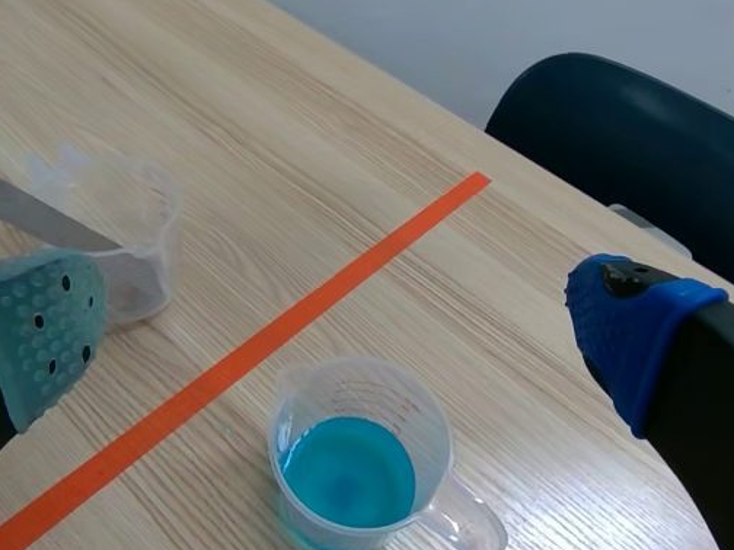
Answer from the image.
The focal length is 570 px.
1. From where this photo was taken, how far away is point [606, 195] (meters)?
0.643 m
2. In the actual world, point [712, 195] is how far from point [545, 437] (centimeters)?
34.8 cm
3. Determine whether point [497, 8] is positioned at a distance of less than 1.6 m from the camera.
Yes
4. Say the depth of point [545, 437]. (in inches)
15.8 in
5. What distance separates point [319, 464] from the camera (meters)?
0.343 m
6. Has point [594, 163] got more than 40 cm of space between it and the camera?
Yes
